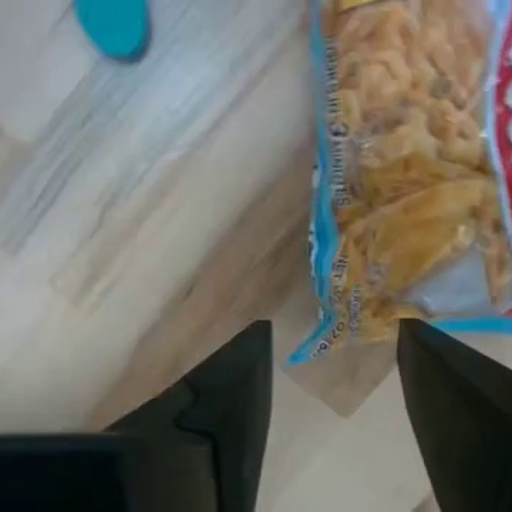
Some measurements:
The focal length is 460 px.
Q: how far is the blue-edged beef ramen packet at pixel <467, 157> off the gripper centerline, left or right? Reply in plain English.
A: The left-right offset of the blue-edged beef ramen packet at pixel <467, 157> with respect to the end effector is 1.0 inches right.
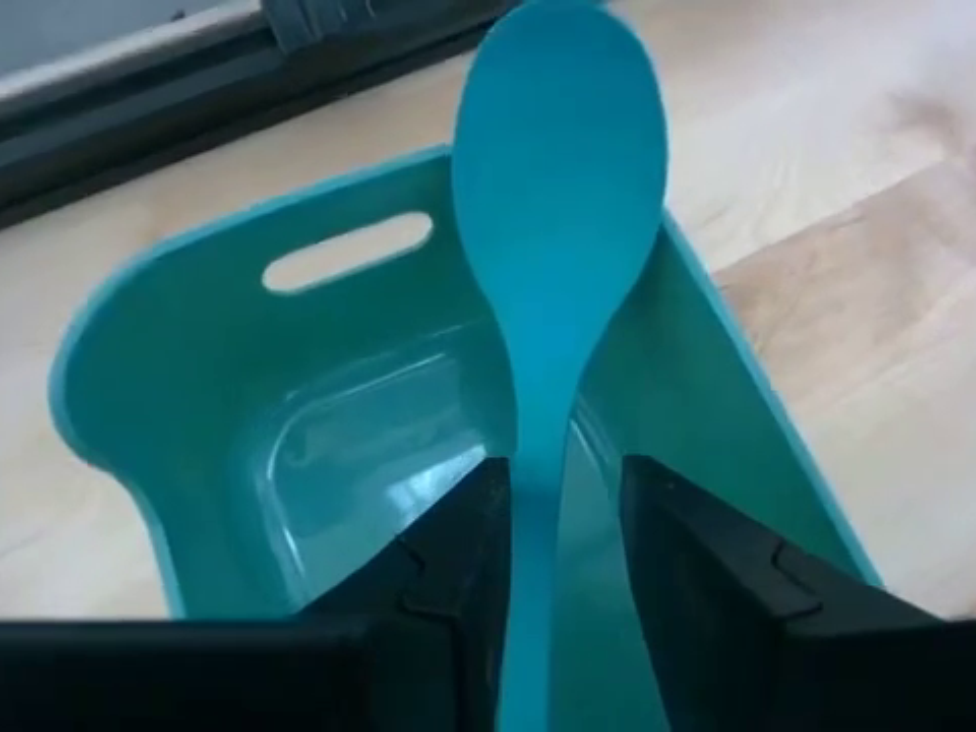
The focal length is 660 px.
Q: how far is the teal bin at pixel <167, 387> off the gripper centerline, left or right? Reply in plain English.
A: The left-right offset of the teal bin at pixel <167, 387> with respect to the end effector is 2.8 inches left.
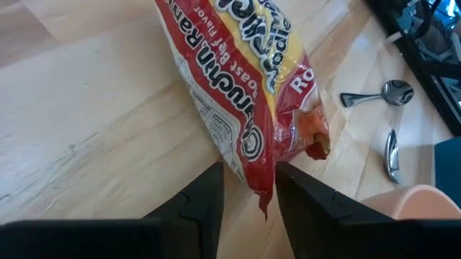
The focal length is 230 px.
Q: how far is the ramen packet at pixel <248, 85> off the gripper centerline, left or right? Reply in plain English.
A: The left-right offset of the ramen packet with respect to the end effector is 0.1 inches left.
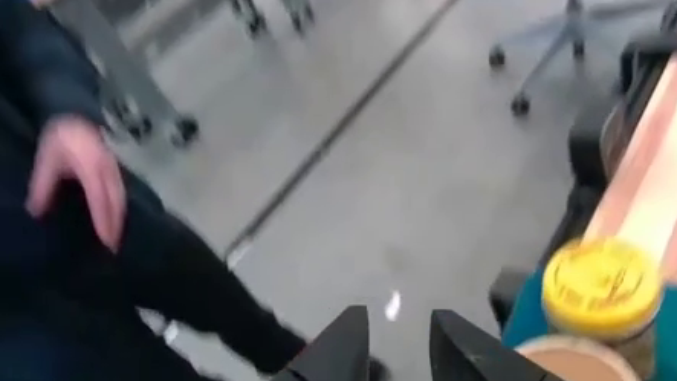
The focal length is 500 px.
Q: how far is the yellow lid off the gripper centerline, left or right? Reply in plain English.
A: The left-right offset of the yellow lid with respect to the end effector is 3.9 inches right.
